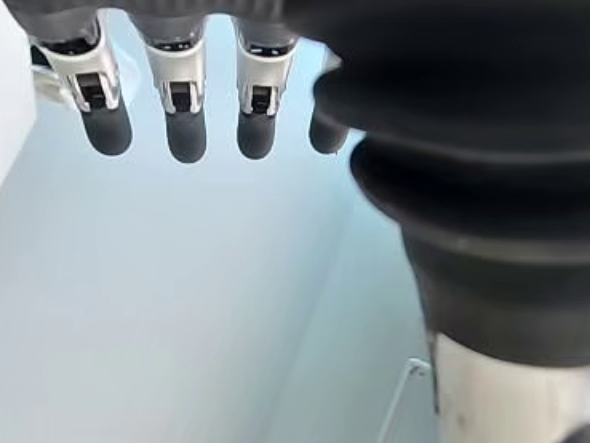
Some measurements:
farther of the surface at (512, 40) and the surface at (123, 136) = surface at (123, 136)
closest to lens, the surface at (582, 218) or the surface at (469, 405) = surface at (582, 218)
nearer the camera, the surface at (59, 31) or the surface at (565, 42) = surface at (565, 42)
depth at the surface at (566, 208) (cm) = 6.2
